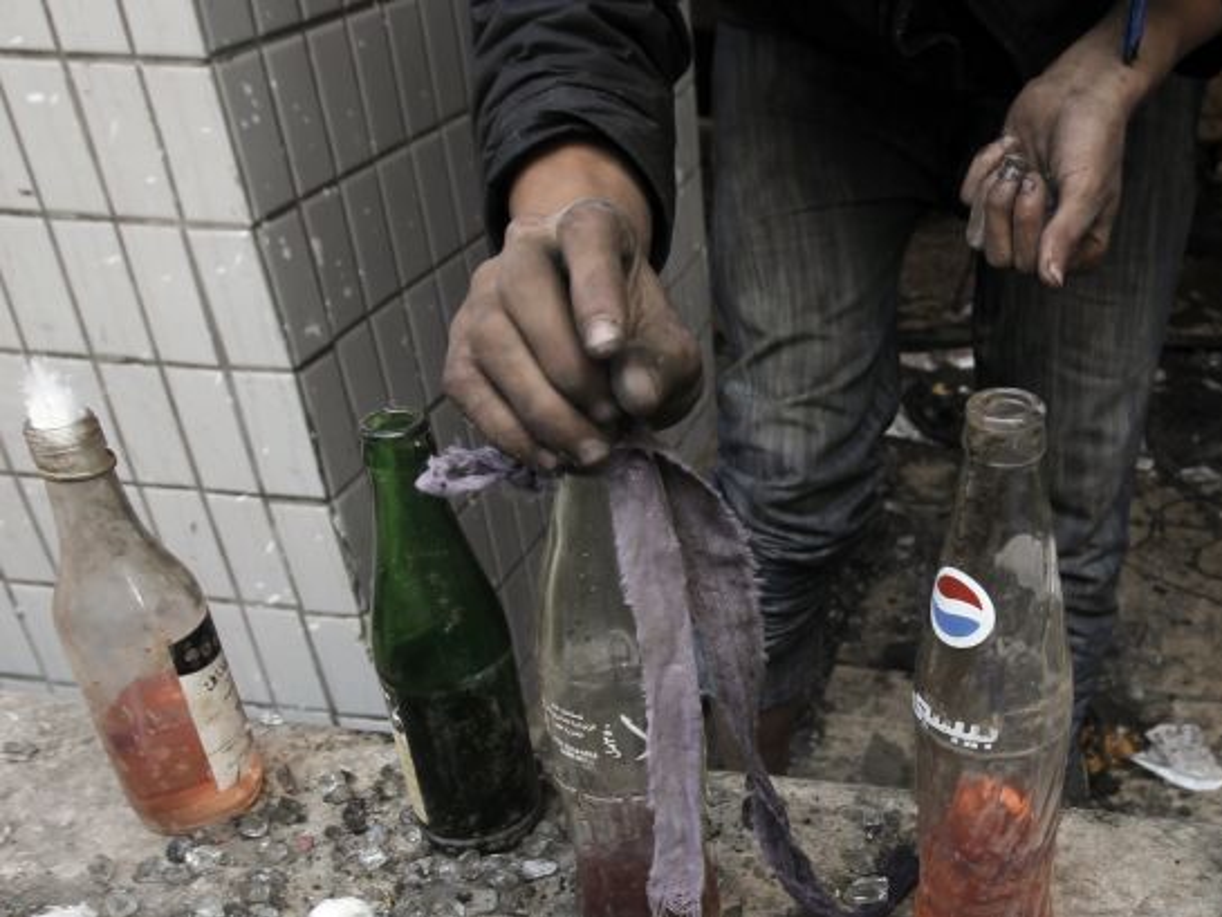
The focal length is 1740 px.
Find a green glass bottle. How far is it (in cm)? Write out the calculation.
Pixel: (445, 655)
Opposite edges: (386, 409), (489, 848)
Apparent size = √((489 − 386)² + (848 − 409)²) = 451 px
Physical size ≈ 20.0 cm
Distance from the camera = focal length × physical size ÷ apparent size = 1740 × 20.0 ÷ 451 = 77.2 cm
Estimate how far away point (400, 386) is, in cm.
101.3
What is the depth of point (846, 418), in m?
0.97
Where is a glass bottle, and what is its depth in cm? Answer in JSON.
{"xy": [992, 709], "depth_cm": 69.1}
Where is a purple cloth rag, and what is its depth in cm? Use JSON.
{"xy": [718, 637], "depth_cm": 67.2}
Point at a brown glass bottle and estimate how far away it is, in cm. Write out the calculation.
Pixel: (142, 646)
Opposite edges: (61, 427), (209, 821)
Apparent size = √((209 − 61)² + (821 − 427)²) = 421 px
Physical size ≈ 18.9 cm
Distance from the camera = focal length × physical size ÷ apparent size = 1740 × 18.9 ÷ 421 = 78.1 cm
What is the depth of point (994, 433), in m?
0.64
